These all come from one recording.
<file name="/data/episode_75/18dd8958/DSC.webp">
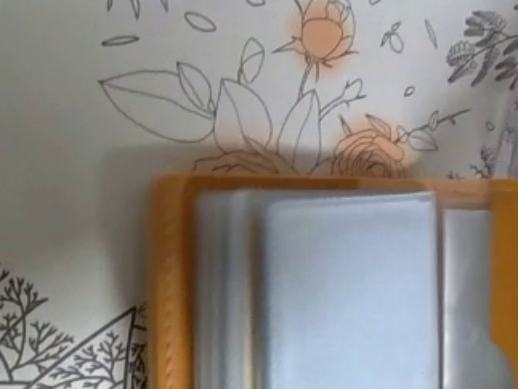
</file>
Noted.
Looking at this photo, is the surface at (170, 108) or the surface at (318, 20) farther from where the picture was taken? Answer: the surface at (318, 20)
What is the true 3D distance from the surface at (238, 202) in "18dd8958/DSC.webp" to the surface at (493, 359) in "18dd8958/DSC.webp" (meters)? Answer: ~0.083 m
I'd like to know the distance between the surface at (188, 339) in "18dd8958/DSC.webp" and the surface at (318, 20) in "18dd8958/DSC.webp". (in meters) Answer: ~0.083 m
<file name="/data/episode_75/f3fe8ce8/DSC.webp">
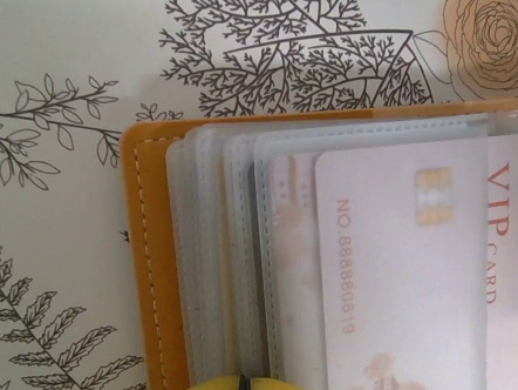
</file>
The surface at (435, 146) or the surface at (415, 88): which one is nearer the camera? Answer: the surface at (435, 146)
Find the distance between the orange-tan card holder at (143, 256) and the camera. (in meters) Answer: ~0.097 m
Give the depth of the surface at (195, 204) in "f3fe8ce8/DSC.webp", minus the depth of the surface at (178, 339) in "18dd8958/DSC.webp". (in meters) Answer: -0.035 m
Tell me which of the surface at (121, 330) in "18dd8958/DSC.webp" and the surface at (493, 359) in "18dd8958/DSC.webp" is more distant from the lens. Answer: the surface at (493, 359) in "18dd8958/DSC.webp"
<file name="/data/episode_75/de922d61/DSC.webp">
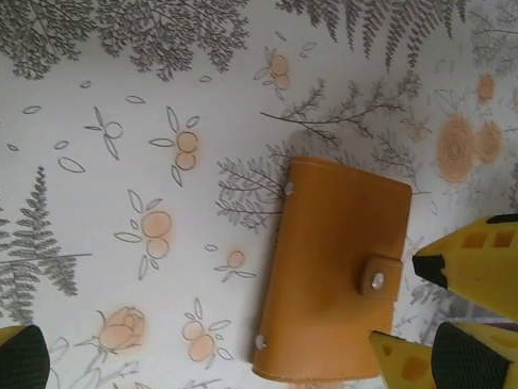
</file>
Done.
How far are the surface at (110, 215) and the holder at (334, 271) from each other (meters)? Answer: ~0.106 m
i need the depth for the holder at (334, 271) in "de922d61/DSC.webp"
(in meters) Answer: ~0.200 m
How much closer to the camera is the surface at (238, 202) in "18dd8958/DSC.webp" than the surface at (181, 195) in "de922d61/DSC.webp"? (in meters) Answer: 0.053 m
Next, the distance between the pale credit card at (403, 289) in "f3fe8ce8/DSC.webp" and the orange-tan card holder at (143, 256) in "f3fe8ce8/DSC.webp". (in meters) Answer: ~0.055 m
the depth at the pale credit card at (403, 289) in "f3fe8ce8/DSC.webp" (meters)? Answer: ~0.093 m
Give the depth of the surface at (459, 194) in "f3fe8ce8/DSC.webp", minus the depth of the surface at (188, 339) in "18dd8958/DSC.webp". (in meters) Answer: -0.027 m
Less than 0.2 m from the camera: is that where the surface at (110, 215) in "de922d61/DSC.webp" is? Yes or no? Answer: yes
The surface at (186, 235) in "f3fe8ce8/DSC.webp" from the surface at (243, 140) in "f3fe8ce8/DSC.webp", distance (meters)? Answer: ~0.022 m
